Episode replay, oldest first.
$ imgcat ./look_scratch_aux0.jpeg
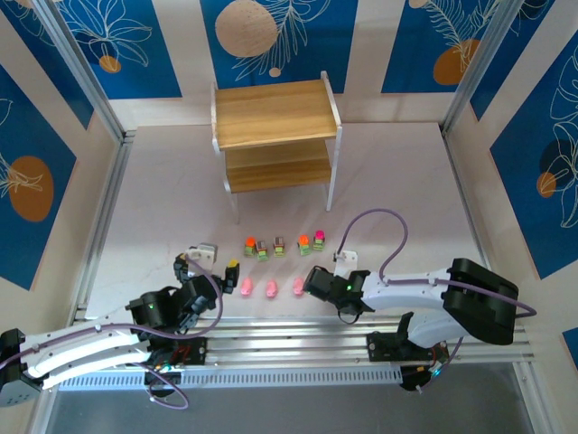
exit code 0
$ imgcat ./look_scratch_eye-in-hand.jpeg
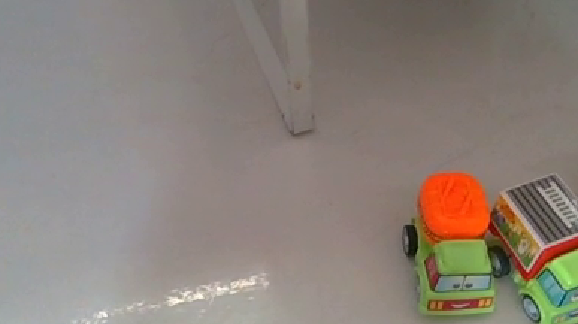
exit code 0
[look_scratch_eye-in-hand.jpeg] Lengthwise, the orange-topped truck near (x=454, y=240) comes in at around 5.5 cm.
